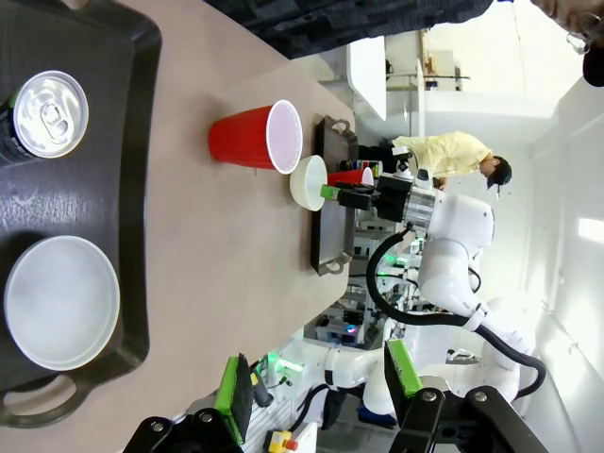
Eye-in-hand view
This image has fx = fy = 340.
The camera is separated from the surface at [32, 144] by 5.7 inches.
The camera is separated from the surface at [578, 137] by 104.1 inches.
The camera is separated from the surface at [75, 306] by 10.7 inches.
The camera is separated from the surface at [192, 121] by 16.6 inches.
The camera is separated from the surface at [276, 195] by 25.4 inches.
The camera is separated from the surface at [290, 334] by 29.5 inches.
